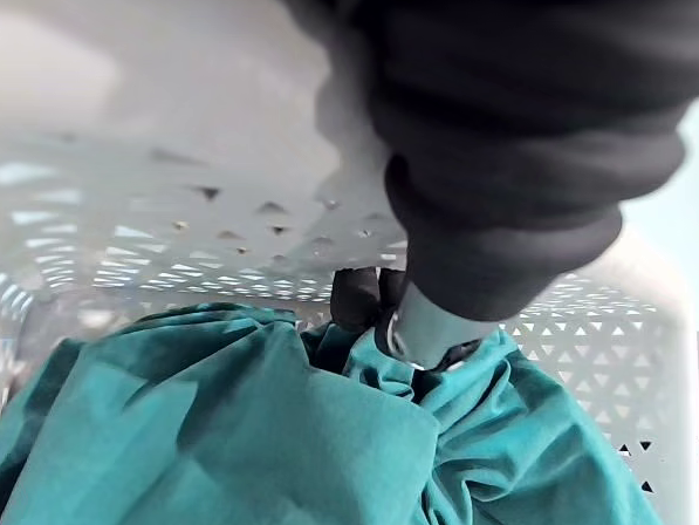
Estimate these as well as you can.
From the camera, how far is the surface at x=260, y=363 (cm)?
Depth: 12.8 centimeters.
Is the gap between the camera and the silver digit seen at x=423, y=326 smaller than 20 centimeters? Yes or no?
Yes.
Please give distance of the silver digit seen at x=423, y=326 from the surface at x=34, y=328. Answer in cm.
Estimated: 16.8 centimeters.
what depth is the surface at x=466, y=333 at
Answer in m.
Estimated at 0.081 meters.
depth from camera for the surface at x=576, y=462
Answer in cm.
I'd say 13.2 centimeters.
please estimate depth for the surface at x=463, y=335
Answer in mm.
83 millimeters, roughly.
